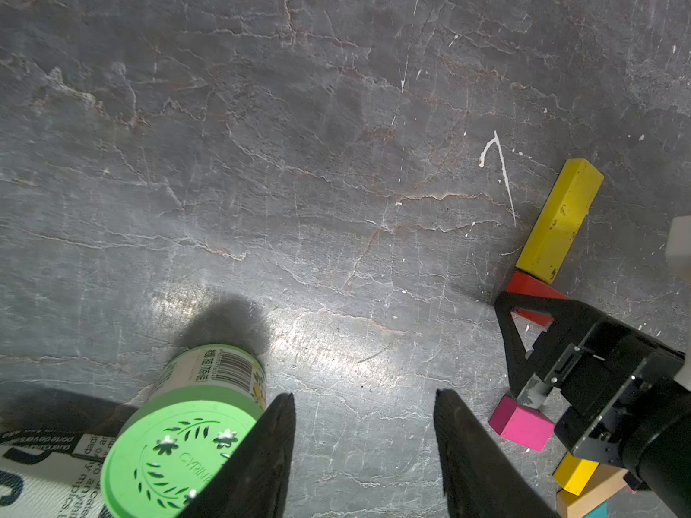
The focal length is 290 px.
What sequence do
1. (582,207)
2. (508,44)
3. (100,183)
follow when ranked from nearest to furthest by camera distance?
(100,183) < (508,44) < (582,207)

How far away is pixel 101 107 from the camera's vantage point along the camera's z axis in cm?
14.2

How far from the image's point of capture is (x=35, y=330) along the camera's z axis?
0.518 ft

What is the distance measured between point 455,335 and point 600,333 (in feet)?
0.304

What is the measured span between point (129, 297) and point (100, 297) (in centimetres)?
1.3

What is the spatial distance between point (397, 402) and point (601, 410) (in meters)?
0.127

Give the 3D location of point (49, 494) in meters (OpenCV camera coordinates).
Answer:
(-0.130, 0.098, 0.142)

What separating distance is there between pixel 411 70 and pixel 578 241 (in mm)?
196

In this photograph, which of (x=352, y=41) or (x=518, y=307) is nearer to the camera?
(x=352, y=41)

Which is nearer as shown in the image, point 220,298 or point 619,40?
point 220,298

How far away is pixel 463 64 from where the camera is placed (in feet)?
0.583

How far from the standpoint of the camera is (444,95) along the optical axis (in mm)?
179

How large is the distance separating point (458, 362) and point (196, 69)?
0.814ft

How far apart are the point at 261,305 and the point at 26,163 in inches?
4.82

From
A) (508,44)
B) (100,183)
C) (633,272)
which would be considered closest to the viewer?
(100,183)

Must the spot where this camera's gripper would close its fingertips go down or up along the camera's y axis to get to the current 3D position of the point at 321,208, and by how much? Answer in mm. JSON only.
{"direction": "up", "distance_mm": 76}

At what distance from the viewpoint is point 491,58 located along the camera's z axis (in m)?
0.181

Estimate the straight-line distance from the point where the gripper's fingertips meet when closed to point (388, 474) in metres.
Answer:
0.185

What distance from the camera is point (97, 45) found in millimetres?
137

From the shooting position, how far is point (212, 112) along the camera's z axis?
15.3cm

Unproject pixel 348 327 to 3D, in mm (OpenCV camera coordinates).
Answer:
(3, 43, 200)

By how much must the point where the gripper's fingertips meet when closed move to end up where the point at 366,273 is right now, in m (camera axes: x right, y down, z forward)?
(0.008, -0.039, 0.097)

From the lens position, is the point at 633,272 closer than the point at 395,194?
No

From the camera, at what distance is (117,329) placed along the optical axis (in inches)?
6.55

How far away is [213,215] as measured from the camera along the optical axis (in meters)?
0.164

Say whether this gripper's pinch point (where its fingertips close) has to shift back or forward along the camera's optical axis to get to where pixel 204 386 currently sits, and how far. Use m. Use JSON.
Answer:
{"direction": "forward", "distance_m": 0.043}

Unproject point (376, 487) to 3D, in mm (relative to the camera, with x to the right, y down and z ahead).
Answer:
(26, 172, 238)
